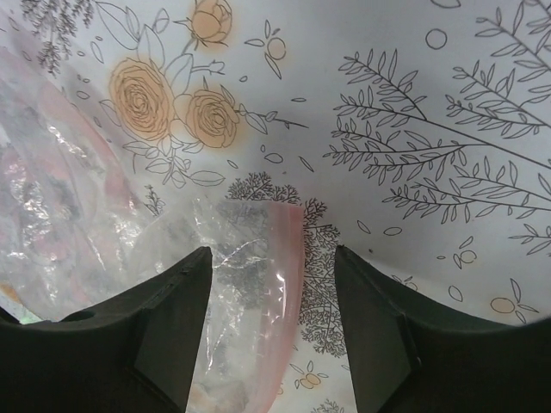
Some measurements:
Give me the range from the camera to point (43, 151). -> 8.4 in
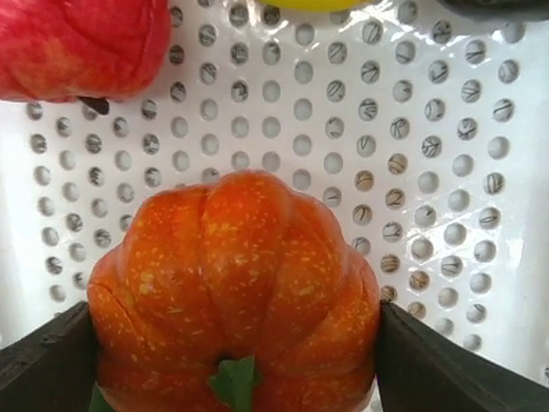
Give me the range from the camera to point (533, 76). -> 6.9 in
